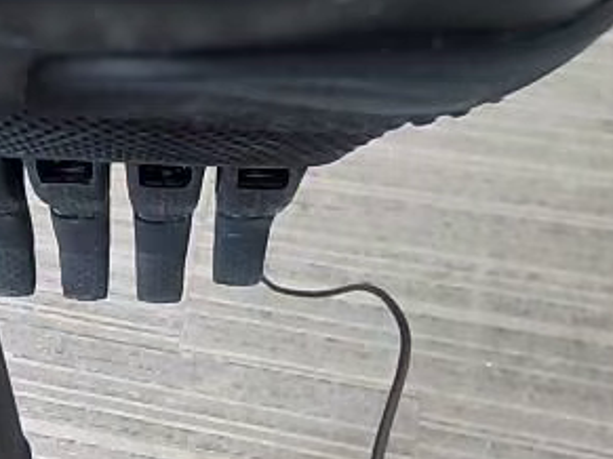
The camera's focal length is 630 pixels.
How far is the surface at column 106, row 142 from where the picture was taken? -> ~0.083 m
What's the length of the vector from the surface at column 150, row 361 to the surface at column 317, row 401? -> ~0.163 m
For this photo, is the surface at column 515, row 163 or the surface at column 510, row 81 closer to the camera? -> the surface at column 510, row 81
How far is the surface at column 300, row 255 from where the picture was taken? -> ~0.626 m
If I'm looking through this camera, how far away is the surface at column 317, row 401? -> ~0.607 m
